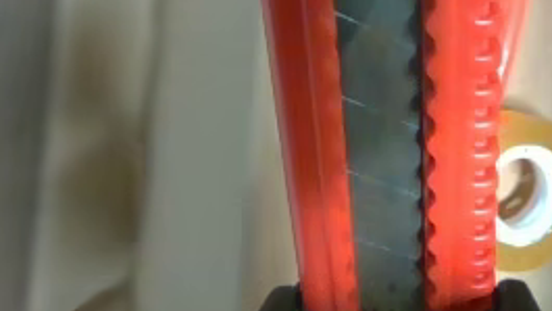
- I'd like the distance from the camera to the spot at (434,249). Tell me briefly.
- 3.1 in, roughly.
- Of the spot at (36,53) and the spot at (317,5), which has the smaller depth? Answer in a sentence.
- The spot at (317,5) is closest.
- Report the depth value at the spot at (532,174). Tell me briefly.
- Roughly 9.8 in from the viewpoint.
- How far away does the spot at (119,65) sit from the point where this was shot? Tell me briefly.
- Approximately 12.8 in.
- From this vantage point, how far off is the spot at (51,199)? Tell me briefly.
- 13.4 in or so.
